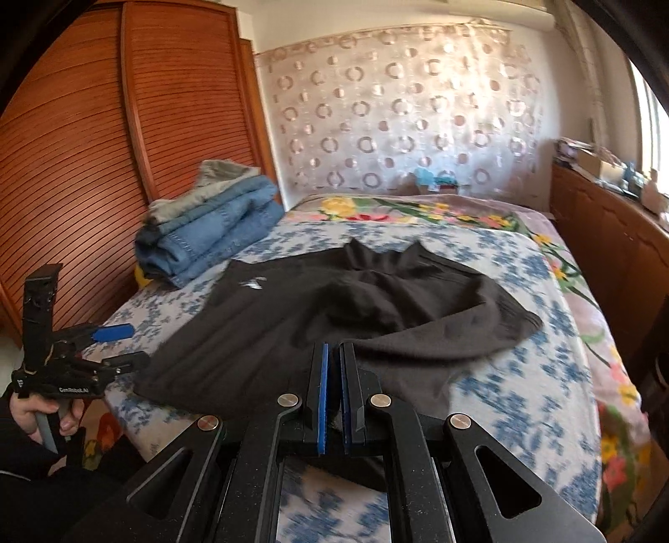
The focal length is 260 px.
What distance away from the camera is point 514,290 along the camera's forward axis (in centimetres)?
27.9

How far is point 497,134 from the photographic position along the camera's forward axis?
143.2 centimetres

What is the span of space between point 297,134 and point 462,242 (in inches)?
84.71

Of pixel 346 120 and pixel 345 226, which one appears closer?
pixel 345 226

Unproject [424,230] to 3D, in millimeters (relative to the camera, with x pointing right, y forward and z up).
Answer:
(166, 444, 99)

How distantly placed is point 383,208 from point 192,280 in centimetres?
110.3

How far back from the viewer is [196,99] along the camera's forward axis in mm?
818

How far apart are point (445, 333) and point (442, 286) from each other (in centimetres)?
9.2

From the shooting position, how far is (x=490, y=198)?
1738 mm

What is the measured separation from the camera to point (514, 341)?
0.211 m

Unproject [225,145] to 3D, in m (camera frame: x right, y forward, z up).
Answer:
(-0.524, 1.068, 0.682)

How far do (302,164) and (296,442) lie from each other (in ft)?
8.015

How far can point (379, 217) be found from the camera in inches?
48.26

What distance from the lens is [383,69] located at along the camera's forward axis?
1468 mm

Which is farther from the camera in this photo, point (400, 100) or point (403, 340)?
point (400, 100)

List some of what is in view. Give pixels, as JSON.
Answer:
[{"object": "wooden wardrobe", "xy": [83, 167]}]

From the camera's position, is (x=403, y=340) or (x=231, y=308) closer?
(x=403, y=340)

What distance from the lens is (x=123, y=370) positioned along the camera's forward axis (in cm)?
17.8
